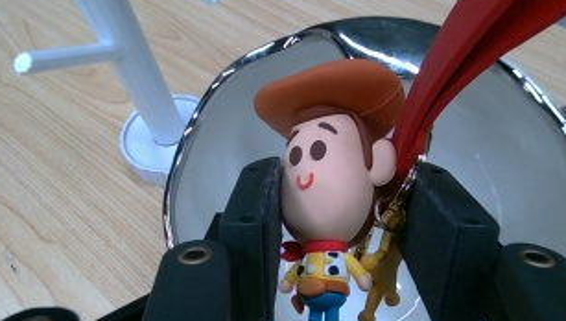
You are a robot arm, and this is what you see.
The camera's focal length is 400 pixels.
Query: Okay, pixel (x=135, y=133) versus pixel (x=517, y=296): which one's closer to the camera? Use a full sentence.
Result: Looking at pixel (x=135, y=133) and pixel (x=517, y=296), the camera sits closer to pixel (x=517, y=296).
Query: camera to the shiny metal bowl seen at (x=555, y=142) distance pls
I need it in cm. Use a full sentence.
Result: From where the picture was taken, the shiny metal bowl seen at (x=555, y=142) is about 11.6 centimetres away.
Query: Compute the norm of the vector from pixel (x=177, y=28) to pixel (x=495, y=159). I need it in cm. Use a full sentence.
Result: The segment joining pixel (x=177, y=28) and pixel (x=495, y=159) has a length of 25.6 centimetres.
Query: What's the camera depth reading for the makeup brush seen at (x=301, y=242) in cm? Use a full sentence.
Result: I don't see any makeup brush in this image.
